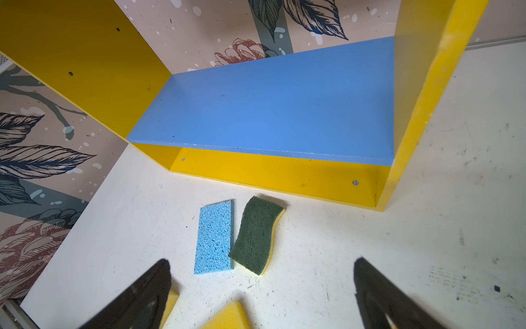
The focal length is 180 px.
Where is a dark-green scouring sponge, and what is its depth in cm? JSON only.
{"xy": [251, 251], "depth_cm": 31.1}
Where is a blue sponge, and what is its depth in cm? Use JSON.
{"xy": [214, 233], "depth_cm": 36.1}
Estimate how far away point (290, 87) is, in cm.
29.5
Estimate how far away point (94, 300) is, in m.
0.399
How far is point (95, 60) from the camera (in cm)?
34.9
